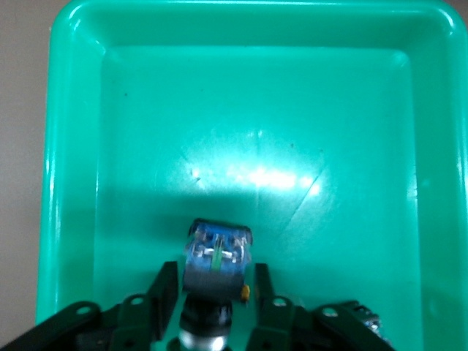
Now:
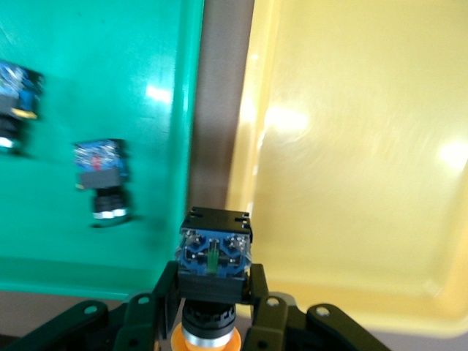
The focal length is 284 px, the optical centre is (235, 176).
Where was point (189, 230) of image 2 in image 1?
moved
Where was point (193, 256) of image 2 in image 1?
moved
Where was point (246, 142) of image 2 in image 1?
out of view
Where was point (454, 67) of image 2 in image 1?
out of view
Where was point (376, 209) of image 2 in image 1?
out of view
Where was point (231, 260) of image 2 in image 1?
moved
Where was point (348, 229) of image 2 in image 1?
out of view
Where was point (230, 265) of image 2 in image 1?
moved
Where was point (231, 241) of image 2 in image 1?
moved
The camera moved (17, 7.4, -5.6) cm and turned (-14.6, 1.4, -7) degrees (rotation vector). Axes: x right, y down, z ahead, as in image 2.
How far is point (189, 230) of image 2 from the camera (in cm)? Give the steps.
Match in image 1: it moved, so can't triangulate
Depth ≈ 14.1 cm
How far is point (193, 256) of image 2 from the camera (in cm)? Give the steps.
Match in image 1: it moved, so can't triangulate
Depth ≈ 13.8 cm
